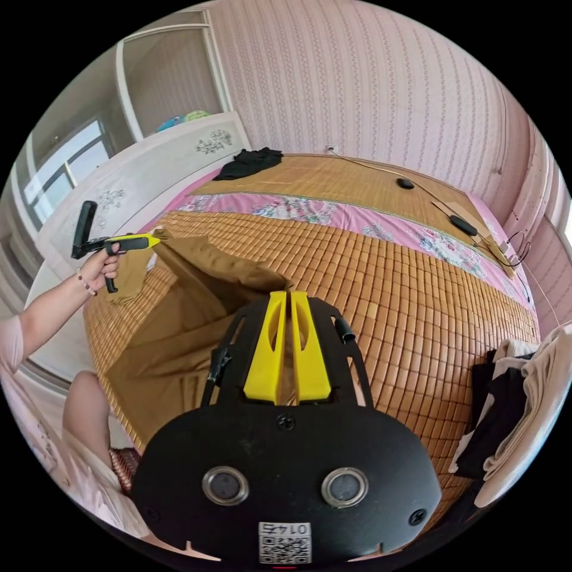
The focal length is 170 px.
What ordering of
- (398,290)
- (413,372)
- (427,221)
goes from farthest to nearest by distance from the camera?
(427,221) → (398,290) → (413,372)

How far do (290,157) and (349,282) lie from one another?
146.2 cm

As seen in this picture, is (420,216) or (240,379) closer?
(240,379)

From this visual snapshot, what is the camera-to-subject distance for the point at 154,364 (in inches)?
12.64

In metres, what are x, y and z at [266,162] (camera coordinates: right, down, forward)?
(-0.175, -1.027, 1.096)

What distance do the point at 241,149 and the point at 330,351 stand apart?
1.997 meters

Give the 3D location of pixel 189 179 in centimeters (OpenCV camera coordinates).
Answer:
(-80.1, -91.4, 103.3)

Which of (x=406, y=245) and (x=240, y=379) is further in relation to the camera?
(x=406, y=245)

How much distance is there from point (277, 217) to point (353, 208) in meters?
0.314

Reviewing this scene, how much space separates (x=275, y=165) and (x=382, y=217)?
1000mm

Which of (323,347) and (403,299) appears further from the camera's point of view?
(403,299)

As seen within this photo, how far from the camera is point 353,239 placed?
19.47 inches

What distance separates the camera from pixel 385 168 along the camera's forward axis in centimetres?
94.0

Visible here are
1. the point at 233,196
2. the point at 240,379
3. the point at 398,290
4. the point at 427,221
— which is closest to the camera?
the point at 240,379

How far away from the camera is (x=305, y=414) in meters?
0.046

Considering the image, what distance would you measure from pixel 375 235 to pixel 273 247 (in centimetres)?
34.5

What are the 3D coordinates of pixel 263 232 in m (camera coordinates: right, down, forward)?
(-0.088, -0.213, 0.576)

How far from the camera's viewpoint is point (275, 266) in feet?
1.529

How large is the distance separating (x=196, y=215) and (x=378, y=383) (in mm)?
1003

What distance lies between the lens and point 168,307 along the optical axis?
1.390ft

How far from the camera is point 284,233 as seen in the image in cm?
55.3

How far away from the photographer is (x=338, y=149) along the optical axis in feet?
3.708

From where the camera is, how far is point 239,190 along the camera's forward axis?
86.7 cm
